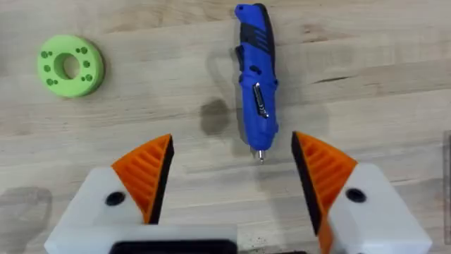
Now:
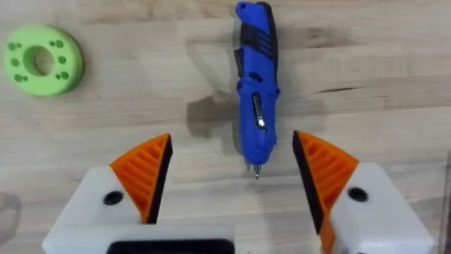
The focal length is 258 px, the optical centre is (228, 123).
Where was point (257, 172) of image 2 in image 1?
[262, 158]
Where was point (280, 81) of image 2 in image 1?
[278, 73]
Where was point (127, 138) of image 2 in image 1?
[144, 132]
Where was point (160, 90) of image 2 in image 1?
[171, 88]
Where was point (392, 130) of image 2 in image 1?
[387, 114]
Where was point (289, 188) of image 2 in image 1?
[293, 173]
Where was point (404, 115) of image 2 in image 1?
[397, 100]
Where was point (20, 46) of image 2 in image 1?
[51, 54]
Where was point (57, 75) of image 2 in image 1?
[82, 78]
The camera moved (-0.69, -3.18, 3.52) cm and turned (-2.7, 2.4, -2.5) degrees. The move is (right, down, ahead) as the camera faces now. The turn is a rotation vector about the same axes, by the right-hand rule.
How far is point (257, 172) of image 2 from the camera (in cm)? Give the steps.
Same point in image 1: (262, 158)
Lens distortion: small
With the camera's turn undone = (262, 158) rotated by (2.7, -2.4, 2.5) degrees = (250, 147)
Parallax in y = 147 − 172 = -25 px
Pixels from centre = 147 − 123 = 24 px
Depth = (focal length × move down − pixels from centre × move ahead) / parallax = (258 × (-3.18) − 24 × 3.52) / (-25) = (-820.44 − 84.48) / (-25) = -904.92 / (-25) = 36.2 cm
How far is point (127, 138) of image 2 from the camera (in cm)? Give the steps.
Same point in image 1: (144, 132)
Lens distortion: small
With the camera's turn undone = (144, 132) rotated by (2.7, -2.4, 2.5) degrees = (132, 116)
Parallax in y = 116 − 138 = -22 px
Pixels from centre = 116 − 123 = -7 px
Depth = (focal length × move down − pixels from centre × move ahead) / parallax = (258 × (-3.18) − (-7) × 3.52) / (-22) = (-820.44 − (-24.64)) / (-22) = -795.8 / (-22) = 36.2 cm
